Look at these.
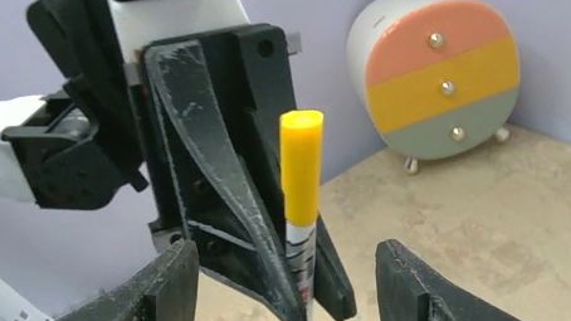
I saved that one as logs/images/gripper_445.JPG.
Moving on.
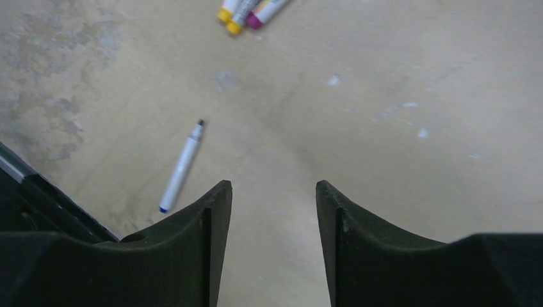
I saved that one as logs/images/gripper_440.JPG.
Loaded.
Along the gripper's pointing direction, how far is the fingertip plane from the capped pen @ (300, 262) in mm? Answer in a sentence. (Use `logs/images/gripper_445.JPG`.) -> The gripper's remaining advance to be level with the capped pen @ (300, 262) is 19 millimetres.
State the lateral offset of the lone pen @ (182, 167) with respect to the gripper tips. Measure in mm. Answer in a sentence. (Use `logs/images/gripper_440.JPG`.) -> Compared with the fingertips, the lone pen @ (182, 167) sits off to the side by 76 millimetres left.
